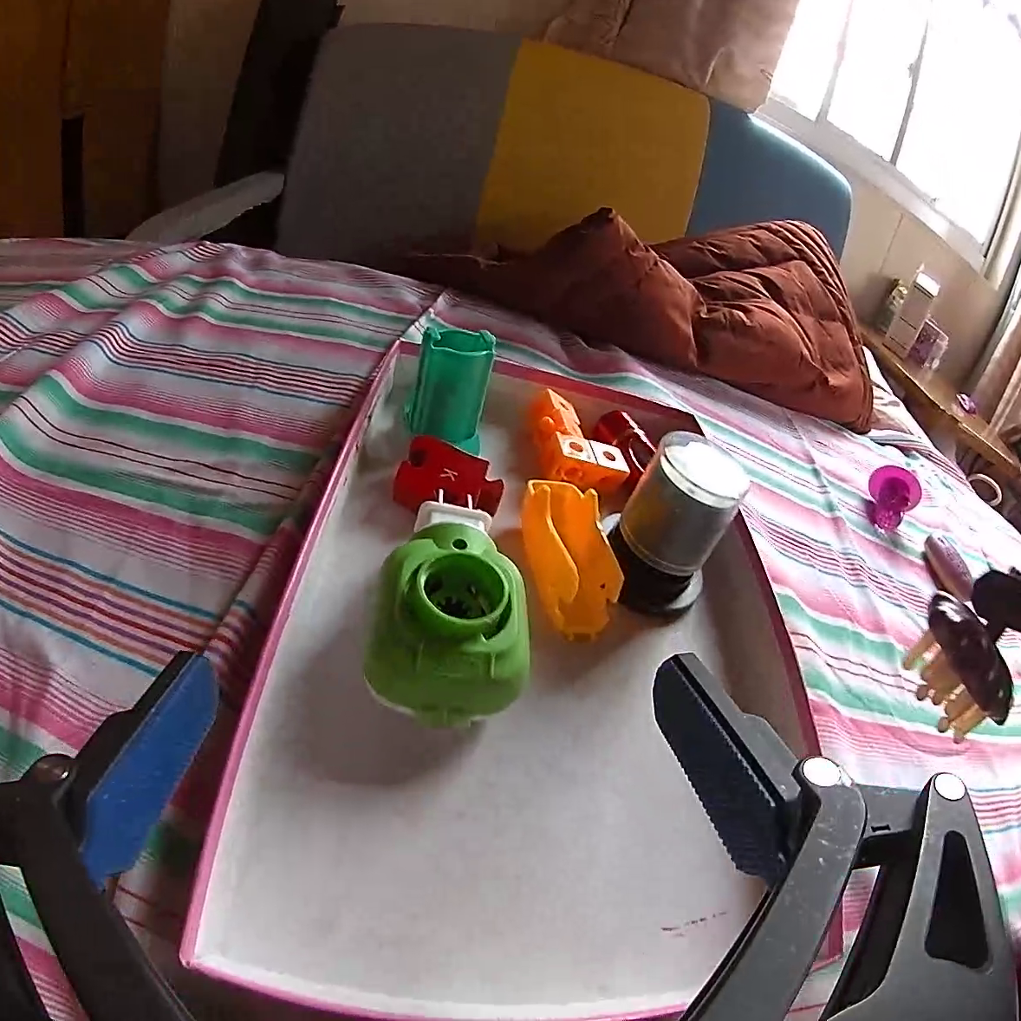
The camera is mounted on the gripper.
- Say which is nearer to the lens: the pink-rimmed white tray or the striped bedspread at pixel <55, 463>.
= pink-rimmed white tray
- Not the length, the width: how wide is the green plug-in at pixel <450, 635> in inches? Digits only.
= 1.8
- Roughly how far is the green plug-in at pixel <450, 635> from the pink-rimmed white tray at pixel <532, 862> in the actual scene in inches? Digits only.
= 3.0
